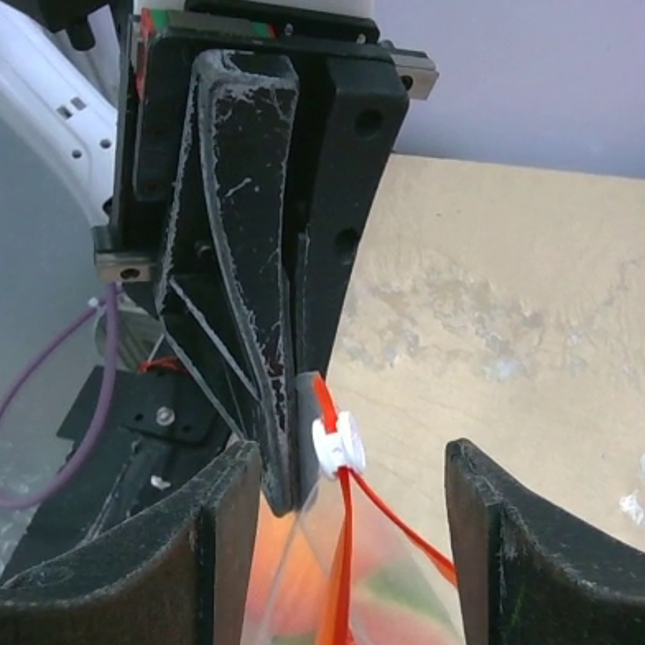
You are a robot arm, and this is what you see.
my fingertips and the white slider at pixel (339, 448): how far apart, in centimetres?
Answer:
~0.6 cm.
